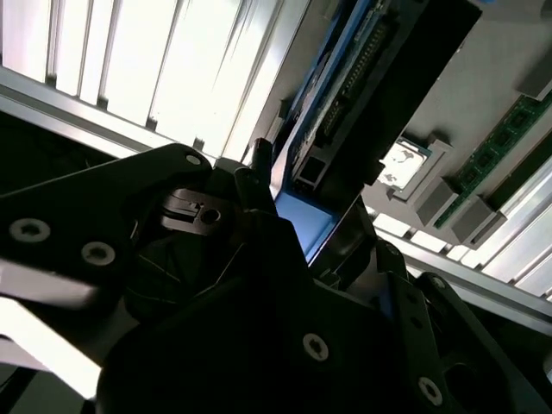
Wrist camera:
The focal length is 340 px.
distance from the point at <452, 256> to the point at <335, 269>?
A) 23.7 cm B) 97.7 cm C) 48.2 cm
A)
distance from the point at <497, 358> to the point at <29, 54>?
A) 69.1 cm B) 32.1 cm
B)
distance from the point at <327, 95> to the point at <86, 233>?
A) 8.4 cm B) 14.7 cm C) 25.8 cm
A)
The point at <467, 145>: how much farther than the point at <86, 233>?
A) 9.3 cm B) 18.3 cm C) 13.1 cm D) 25.7 cm
B)
quick q: the point at <327, 95> farther from cam than the point at <497, 358>?
A) Yes B) No
A)
The point at <452, 256> is how far from the camera?
A) 31.2 cm B) 16.4 cm
A)
What's the camera's distance to the point at <29, 54>?
A) 11.6 cm B) 5.5 cm C) 24.5 cm D) 51.8 cm
C)
